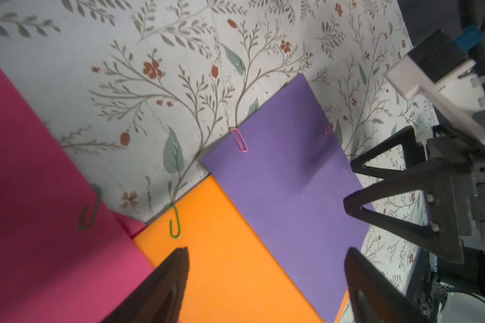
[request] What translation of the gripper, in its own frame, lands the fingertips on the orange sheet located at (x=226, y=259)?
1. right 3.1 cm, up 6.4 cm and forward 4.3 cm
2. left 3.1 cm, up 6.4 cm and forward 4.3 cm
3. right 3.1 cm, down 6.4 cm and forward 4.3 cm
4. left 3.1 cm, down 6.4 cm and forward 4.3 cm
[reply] 4.
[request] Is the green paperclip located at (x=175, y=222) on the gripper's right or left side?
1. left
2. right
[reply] 1.
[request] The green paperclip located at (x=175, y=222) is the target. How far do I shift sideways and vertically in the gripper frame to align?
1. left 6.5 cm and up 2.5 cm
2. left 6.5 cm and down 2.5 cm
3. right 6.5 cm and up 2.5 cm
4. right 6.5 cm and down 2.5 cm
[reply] 2.
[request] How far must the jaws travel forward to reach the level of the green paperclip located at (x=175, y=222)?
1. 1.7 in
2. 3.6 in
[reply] 1.
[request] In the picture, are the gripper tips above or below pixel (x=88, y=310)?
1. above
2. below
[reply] 1.
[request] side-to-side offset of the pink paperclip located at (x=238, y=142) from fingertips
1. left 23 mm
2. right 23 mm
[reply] 1.
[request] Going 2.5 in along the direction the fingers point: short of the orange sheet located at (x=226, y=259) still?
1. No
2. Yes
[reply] 1.
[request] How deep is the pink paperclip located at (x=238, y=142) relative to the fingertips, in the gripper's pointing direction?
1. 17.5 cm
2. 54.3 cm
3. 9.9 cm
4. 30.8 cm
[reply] 3.
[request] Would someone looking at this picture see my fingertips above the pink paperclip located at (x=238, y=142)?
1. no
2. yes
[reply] 1.
